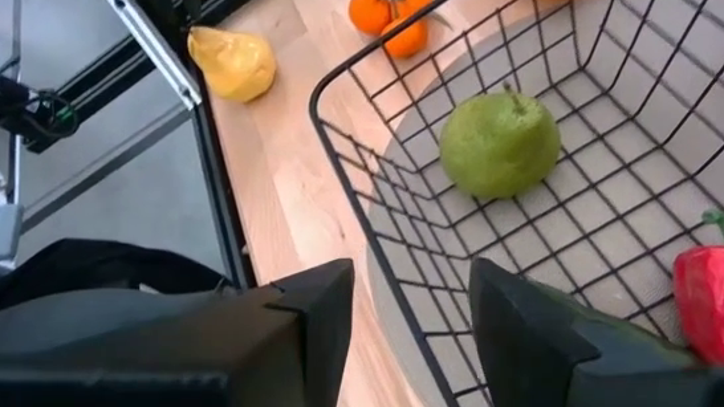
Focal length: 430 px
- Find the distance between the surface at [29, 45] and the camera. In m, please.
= 2.925
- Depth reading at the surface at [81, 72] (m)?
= 0.624
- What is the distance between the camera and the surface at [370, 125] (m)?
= 0.405
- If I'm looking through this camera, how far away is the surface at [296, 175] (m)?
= 0.424
